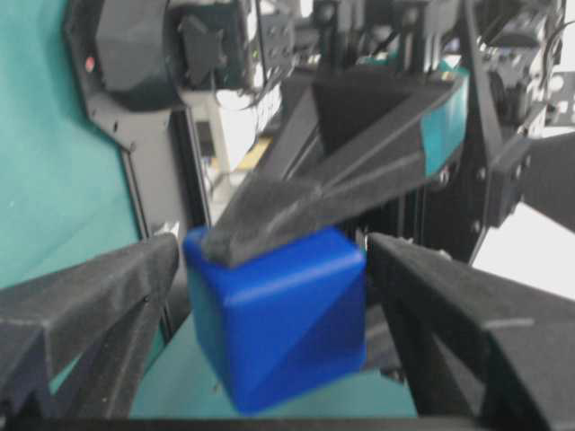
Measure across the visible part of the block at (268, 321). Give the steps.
Actual size ≈ 4.7 cm
Edge pixels: (195, 322), (363, 321)
Size in pixels = √((363 - 195)² + (322 - 321)²) = 168 px
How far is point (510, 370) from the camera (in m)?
0.08
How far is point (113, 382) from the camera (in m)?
0.12
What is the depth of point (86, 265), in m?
0.12
